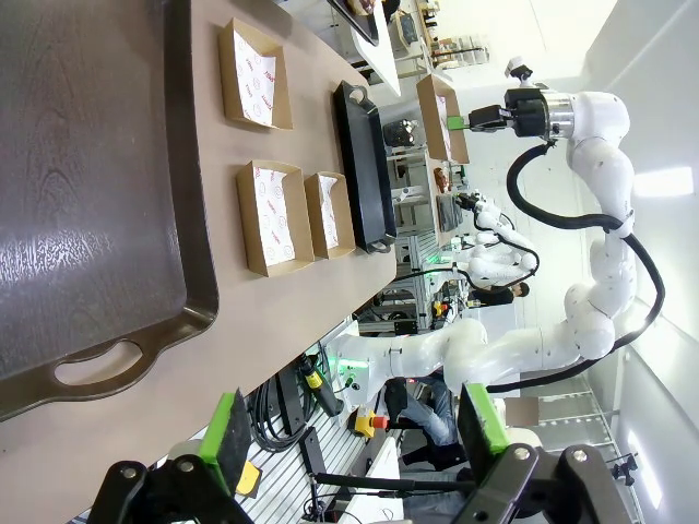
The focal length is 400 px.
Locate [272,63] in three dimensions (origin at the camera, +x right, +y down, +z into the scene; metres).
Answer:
(-0.121, -0.322, 0.561)

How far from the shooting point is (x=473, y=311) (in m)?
2.966

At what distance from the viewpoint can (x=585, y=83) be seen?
3411 millimetres

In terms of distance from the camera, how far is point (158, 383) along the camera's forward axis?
0.323 metres

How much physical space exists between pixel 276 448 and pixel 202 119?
614mm

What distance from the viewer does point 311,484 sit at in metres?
0.739

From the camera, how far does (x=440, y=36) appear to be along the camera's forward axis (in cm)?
404.3

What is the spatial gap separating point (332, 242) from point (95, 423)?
53.3cm

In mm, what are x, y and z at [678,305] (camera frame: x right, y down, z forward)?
(2439, 277, 2184)

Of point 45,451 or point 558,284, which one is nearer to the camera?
point 45,451

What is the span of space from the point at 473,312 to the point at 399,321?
0.722 metres

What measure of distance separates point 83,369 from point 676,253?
324.7 cm

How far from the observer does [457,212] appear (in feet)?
9.316

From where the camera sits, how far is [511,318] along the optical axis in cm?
278.2

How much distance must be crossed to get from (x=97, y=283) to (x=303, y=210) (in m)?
0.371

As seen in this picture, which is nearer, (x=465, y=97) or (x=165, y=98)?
(x=165, y=98)

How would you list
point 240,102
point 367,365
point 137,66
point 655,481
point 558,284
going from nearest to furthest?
point 137,66
point 240,102
point 367,365
point 655,481
point 558,284

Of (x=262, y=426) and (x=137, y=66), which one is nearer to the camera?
(x=137, y=66)

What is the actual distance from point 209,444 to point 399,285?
255.9cm

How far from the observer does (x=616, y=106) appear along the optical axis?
548 mm

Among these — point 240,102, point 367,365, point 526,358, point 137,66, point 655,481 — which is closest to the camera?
point 137,66

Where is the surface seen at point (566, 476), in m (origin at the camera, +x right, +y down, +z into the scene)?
(0.056, 0.054, 0.081)

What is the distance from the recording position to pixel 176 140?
0.354 m
